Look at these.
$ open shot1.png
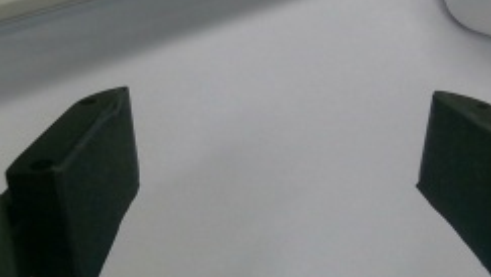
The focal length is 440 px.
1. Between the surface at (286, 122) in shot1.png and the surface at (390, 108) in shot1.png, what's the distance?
The distance from the surface at (286, 122) in shot1.png to the surface at (390, 108) in shot1.png is 68mm.
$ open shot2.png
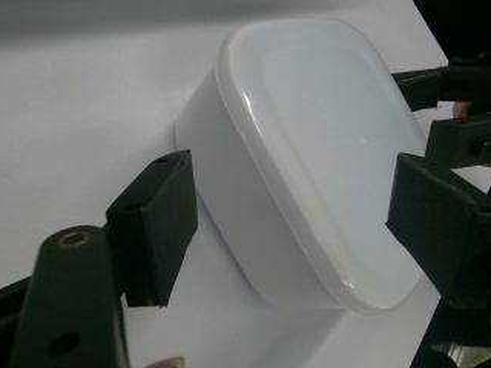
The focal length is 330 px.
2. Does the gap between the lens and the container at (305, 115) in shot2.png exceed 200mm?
No.
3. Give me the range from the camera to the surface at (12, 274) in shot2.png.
The camera sees the surface at (12, 274) in shot2.png at a depth of 117mm.
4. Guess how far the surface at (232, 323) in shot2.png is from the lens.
The estimated depth of the surface at (232, 323) in shot2.png from the camera is 152mm.
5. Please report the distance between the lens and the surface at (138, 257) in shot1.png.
Along the camera's viewing axis, the surface at (138, 257) in shot1.png is 176mm out.
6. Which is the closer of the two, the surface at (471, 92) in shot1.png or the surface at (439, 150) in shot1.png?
The nearer to the camera, of the surface at (471, 92) in shot1.png and the surface at (439, 150) in shot1.png, is the surface at (439, 150) in shot1.png.
